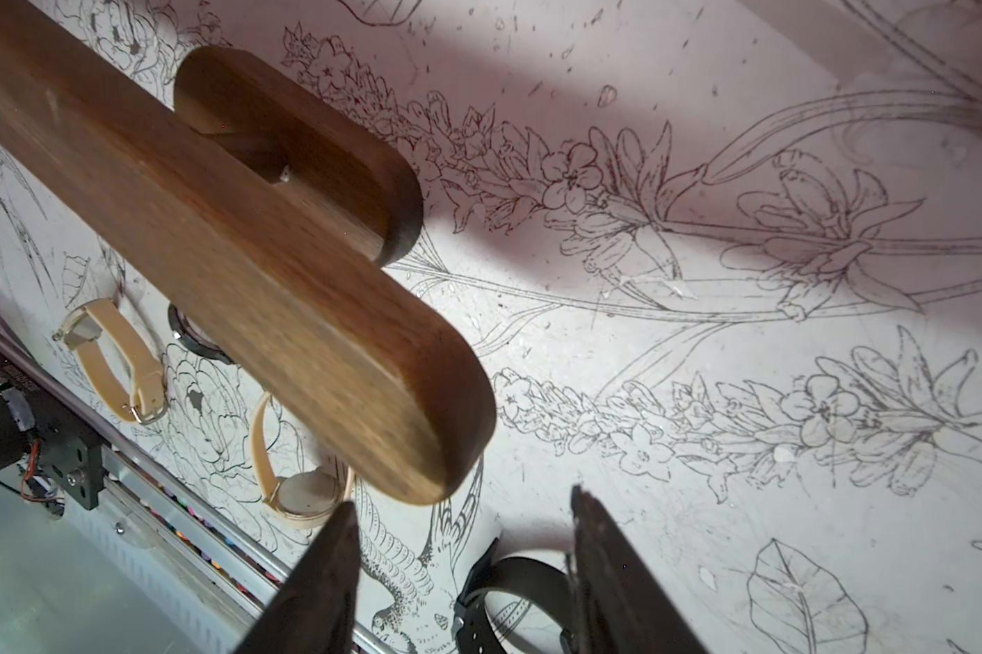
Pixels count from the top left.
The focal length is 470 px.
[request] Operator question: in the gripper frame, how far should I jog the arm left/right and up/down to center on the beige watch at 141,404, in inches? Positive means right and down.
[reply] -8.0, 4.6
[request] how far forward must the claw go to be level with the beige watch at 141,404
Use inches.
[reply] 6.3
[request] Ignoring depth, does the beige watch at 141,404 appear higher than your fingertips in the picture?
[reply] yes
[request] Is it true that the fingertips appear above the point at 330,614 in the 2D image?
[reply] yes
